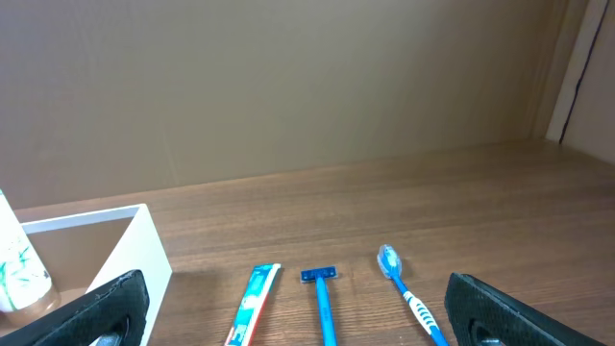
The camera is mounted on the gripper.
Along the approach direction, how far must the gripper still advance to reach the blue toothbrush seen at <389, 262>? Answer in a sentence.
In the pointing direction, the distance still to close between the jaws and the blue toothbrush seen at <389, 262> is 19.8 cm.
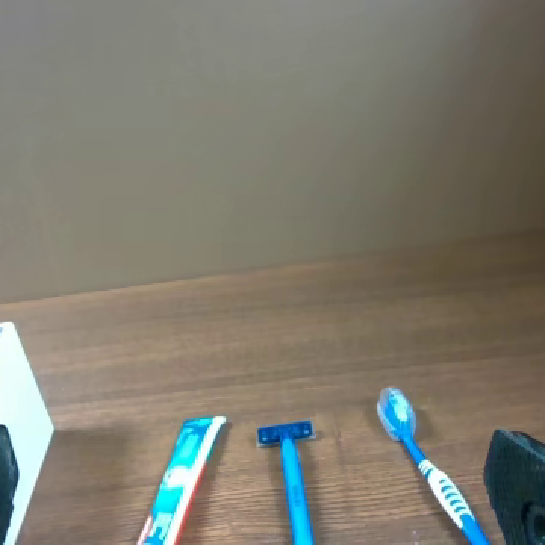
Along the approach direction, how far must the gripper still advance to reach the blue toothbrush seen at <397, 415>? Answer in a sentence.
In the pointing direction, the distance still to close between the jaws and the blue toothbrush seen at <397, 415> is 19.7 cm.
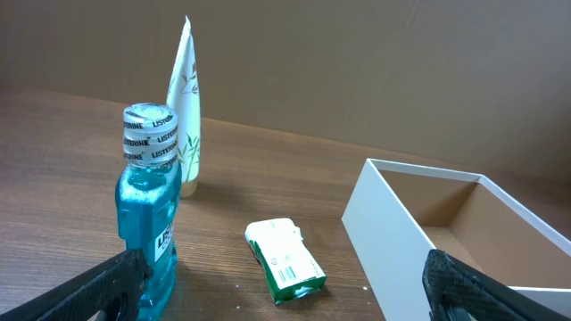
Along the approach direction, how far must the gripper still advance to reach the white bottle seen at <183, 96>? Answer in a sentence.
In the pointing direction, the distance still to close between the jaws and the white bottle seen at <183, 96> is 24.3 cm.
